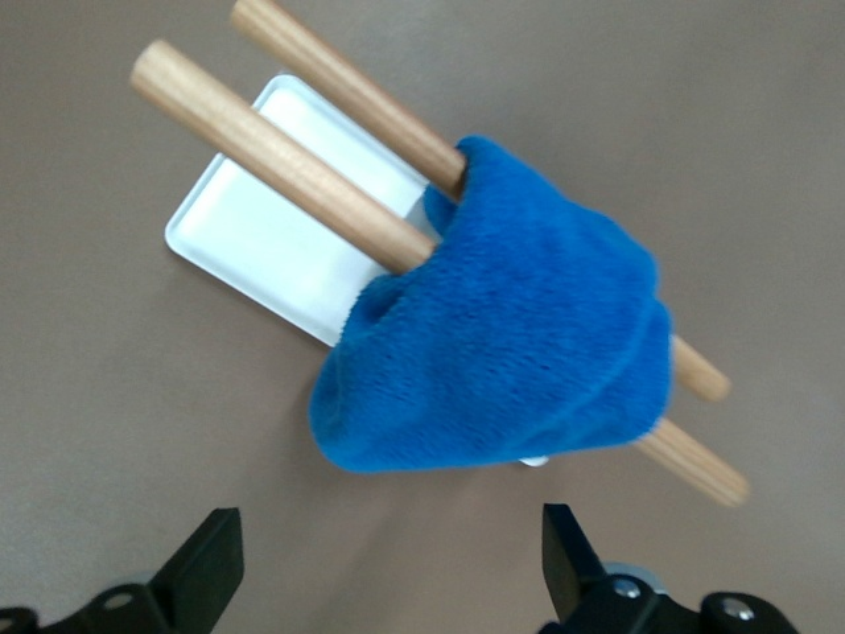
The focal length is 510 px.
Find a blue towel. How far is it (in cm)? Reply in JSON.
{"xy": [518, 346], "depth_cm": 13.9}
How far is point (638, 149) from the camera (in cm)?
32.7
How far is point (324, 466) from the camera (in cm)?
27.0
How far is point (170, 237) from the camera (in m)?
0.244
